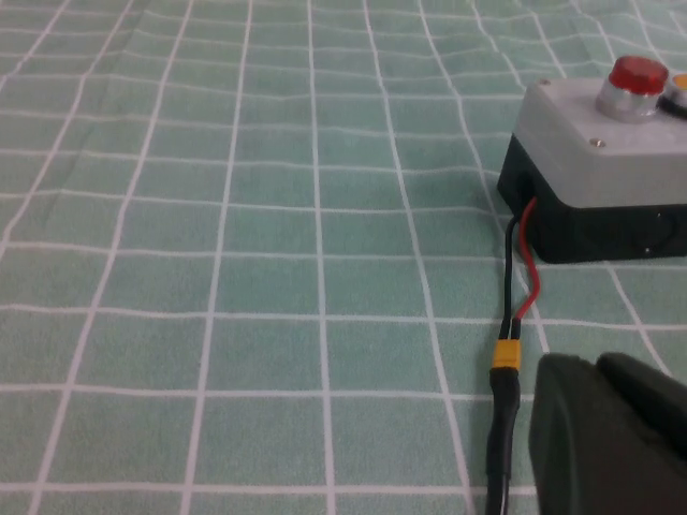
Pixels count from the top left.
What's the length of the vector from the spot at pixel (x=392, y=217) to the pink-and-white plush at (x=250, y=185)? not in view
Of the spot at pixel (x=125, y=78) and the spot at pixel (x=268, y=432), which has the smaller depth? the spot at pixel (x=268, y=432)
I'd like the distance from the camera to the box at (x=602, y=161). 28.0 cm
